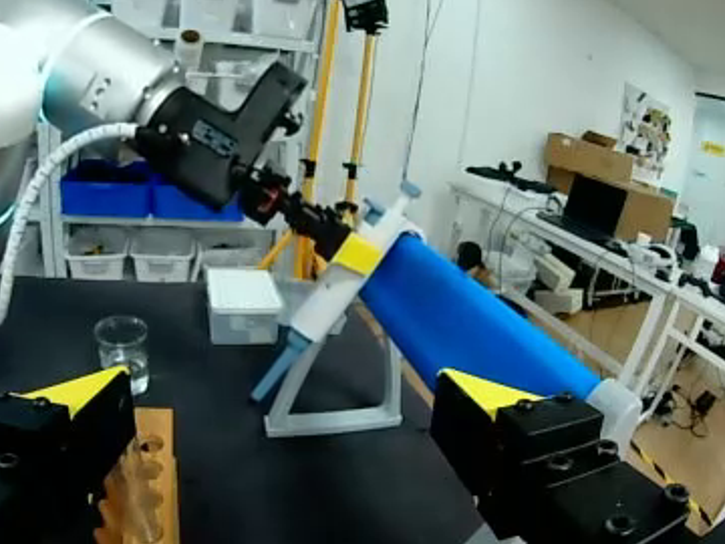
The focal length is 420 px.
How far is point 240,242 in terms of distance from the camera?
2.292 m

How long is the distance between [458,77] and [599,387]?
2836 mm

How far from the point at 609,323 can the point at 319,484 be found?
3.057m

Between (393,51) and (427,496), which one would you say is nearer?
(427,496)

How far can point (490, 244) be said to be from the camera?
312.6 cm

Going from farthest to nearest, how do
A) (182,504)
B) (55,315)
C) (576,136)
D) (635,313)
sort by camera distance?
(576,136) > (635,313) > (55,315) > (182,504)

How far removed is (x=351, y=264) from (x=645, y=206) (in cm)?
328.7

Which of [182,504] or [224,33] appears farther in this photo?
[224,33]

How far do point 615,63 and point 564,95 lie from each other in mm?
914

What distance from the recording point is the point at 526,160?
122.18 inches

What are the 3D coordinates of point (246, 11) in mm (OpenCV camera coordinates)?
(-493, -1190, 1626)

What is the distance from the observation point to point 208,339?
60.4 centimetres

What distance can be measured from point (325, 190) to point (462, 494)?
223.8 cm

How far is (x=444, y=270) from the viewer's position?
0.929 feet

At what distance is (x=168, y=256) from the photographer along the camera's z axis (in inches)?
74.42

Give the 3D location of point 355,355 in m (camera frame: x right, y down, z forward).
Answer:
(-0.009, 0.128, 0.647)

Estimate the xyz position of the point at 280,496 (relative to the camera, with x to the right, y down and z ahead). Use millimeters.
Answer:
(-71, 227, 378)

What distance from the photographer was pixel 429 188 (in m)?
2.831

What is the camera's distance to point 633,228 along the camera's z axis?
2.719m

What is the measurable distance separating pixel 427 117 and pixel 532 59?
3.609 ft

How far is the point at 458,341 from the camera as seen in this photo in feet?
0.815

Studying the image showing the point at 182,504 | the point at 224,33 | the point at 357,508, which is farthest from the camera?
the point at 224,33
